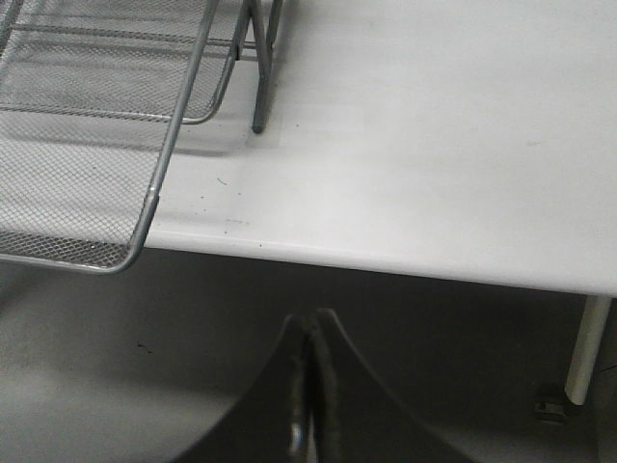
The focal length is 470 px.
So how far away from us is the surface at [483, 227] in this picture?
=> about 15.1 inches
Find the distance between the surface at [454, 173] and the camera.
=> about 16.0 inches
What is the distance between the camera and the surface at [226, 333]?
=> about 44.6 inches
